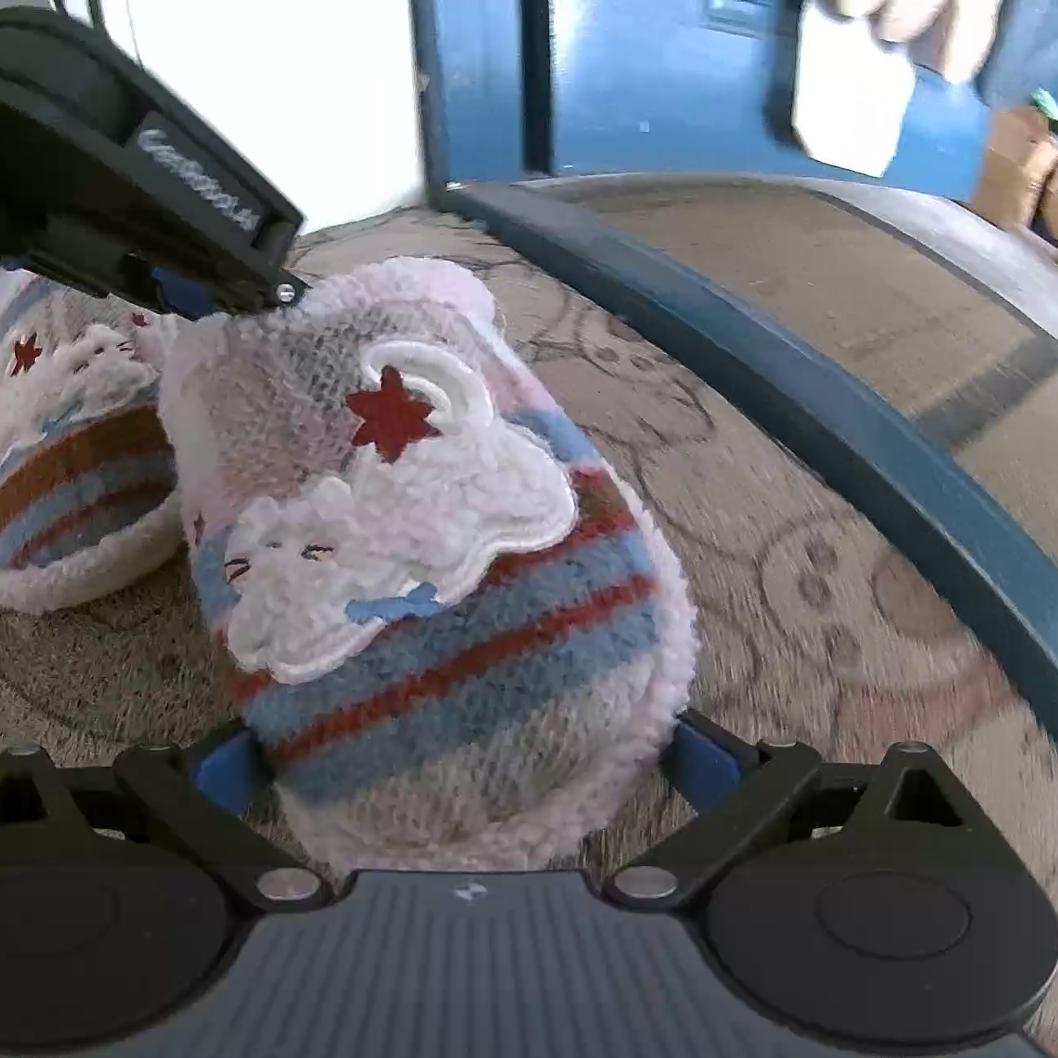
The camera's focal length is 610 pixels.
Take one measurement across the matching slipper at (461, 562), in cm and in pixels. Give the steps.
Real span ≈ 8.7 cm
Endpoints: (215, 645), (642, 503)
Span in the image = √((642 − 215)² + (645 − 503)²) = 450 px
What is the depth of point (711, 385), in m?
0.24
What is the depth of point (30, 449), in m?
0.17
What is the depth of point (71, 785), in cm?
7.1
